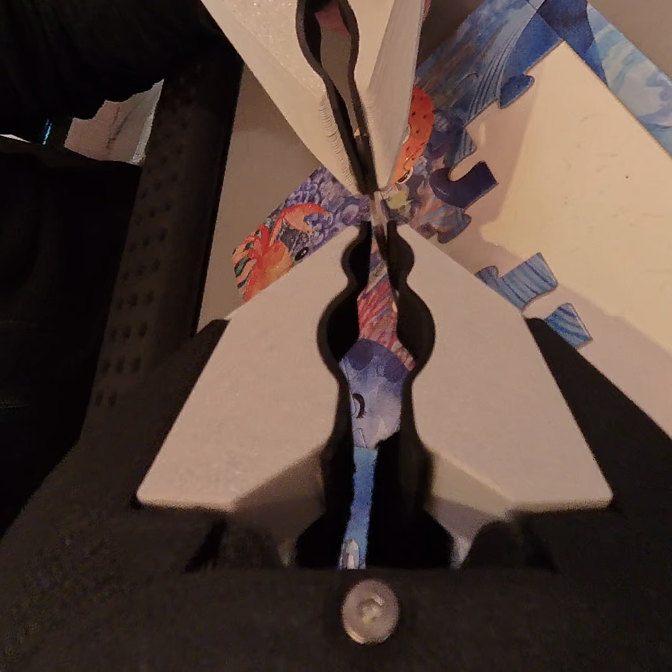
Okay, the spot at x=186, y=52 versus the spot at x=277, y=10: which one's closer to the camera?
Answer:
The spot at x=277, y=10.
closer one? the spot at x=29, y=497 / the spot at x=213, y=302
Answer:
The spot at x=213, y=302.
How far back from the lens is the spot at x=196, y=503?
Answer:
6.8 cm.
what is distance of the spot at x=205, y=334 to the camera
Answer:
9.4 cm.
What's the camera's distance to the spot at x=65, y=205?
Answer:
37.4 cm.
